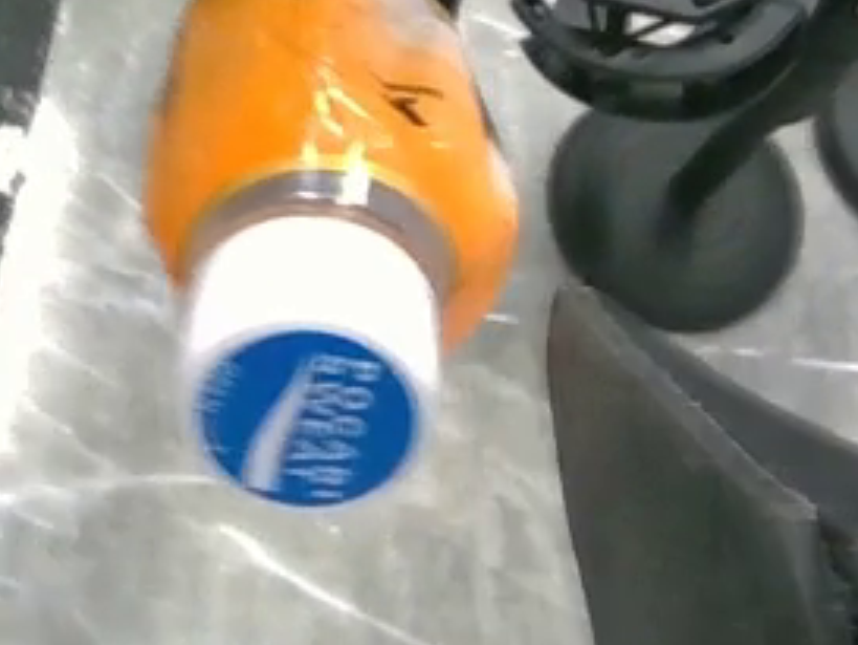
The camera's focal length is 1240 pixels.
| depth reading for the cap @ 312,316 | 13.2cm |
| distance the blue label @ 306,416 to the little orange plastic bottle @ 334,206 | 2.6cm |
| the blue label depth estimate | 13.6cm |
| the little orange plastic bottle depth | 14.9cm |
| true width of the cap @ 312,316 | 2.9cm |
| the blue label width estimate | 2.4cm |
